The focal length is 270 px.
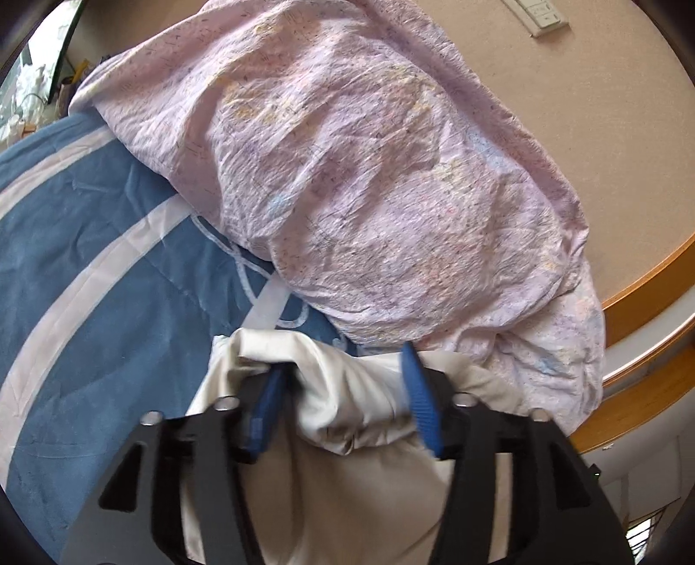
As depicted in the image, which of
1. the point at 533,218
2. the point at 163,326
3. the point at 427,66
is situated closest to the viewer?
the point at 163,326

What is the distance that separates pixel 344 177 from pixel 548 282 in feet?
0.86

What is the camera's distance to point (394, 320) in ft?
0.79

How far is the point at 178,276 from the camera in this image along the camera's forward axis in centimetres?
18.3

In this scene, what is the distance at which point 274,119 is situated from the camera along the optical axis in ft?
0.55

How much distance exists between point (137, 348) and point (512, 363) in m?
0.47

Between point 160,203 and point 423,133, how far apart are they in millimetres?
238

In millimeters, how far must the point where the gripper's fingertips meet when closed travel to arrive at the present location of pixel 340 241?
102

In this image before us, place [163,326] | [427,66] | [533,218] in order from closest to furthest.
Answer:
[163,326], [427,66], [533,218]

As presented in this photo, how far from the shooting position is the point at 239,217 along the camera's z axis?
0.646 ft

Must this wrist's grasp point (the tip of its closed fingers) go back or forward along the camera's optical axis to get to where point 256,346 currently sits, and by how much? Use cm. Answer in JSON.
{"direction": "back", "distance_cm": 3.3}

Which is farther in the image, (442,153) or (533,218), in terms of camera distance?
(533,218)

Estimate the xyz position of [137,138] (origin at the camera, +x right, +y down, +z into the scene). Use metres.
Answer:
(-0.185, -0.127, 0.157)

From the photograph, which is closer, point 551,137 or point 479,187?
point 479,187

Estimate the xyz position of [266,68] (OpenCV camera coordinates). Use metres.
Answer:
(-0.063, -0.168, 0.154)

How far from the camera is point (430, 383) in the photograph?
0.09 m

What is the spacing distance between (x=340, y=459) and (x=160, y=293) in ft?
0.55

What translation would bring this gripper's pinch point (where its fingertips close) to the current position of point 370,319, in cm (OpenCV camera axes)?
(2.2, -0.1, 11.2)

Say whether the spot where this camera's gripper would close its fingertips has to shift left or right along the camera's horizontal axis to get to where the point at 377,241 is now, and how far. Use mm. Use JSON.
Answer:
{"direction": "right", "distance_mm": 25}

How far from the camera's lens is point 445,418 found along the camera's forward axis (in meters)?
0.07

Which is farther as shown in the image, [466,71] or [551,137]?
[551,137]

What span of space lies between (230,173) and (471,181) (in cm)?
20.0

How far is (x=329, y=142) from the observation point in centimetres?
17.8

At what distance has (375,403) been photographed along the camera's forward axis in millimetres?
107

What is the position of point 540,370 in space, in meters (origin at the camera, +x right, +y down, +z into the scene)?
(0.327, 0.150, 0.347)

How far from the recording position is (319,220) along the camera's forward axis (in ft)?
0.67

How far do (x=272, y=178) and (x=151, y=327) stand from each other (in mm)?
139
